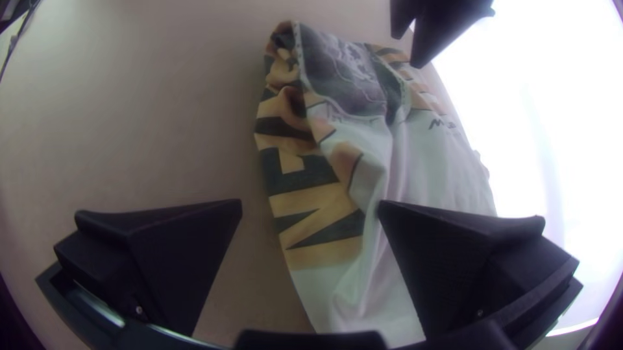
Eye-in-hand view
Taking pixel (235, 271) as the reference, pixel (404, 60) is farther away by 4.4 inches.
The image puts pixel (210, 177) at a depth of 5.8 inches.
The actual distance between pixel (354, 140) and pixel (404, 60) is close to 7.0 inches.
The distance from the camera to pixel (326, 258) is 4.9 inches.
